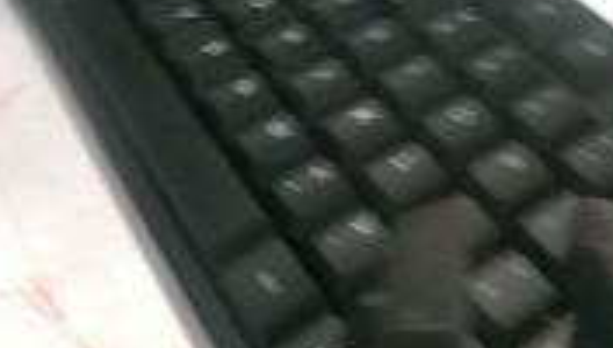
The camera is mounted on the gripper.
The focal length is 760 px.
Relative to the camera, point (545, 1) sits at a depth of 19.9 centimetres.
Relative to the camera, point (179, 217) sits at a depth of 18.1 centimetres.
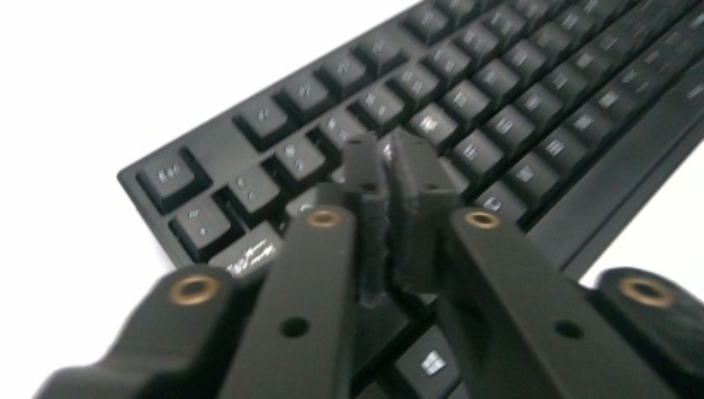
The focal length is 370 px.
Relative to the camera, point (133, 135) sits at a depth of 15.3 centimetres.
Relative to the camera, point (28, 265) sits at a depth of 12.8 centimetres.
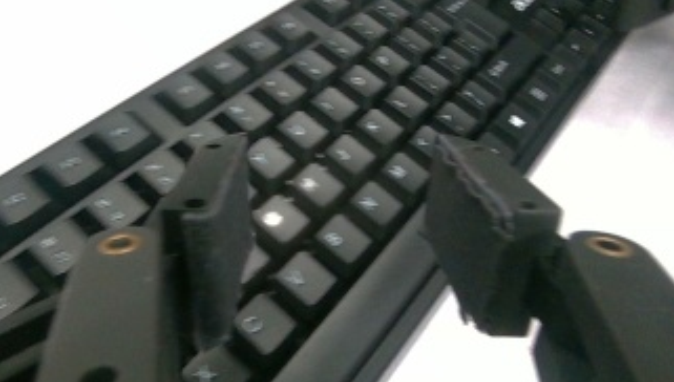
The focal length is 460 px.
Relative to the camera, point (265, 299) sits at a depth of 13.1 centimetres.
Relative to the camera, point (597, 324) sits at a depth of 6.4 centimetres.
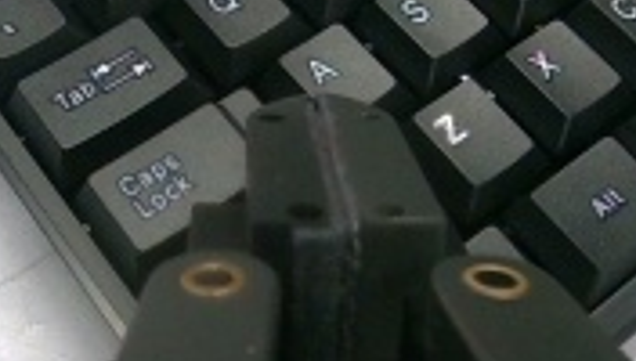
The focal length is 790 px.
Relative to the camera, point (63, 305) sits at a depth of 11.7 centimetres.
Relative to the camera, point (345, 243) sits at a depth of 7.9 centimetres.
